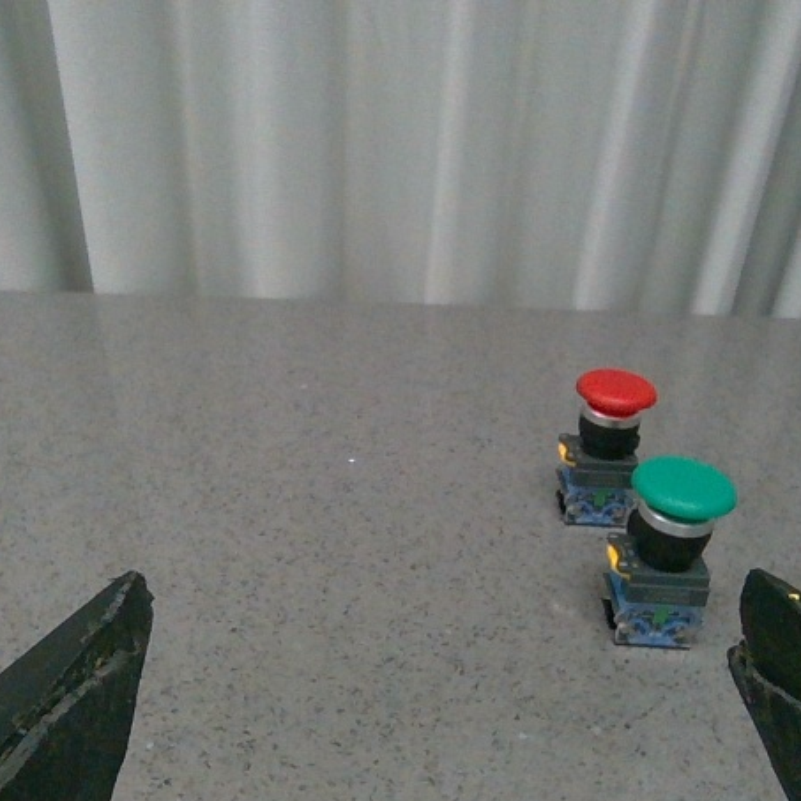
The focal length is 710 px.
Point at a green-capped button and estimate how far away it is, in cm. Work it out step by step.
Pixel: (686, 490)
Endpoints: (635, 488), (734, 488)
Size in pixels = 734 - 635 = 99 px
Physical size ≈ 3.6 cm
Depth = focal length * physical size / size in pixels = 710 * 3.6 / 99 = 25.8 cm
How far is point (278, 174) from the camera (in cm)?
61.8
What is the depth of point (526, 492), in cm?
39.7
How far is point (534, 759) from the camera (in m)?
0.25
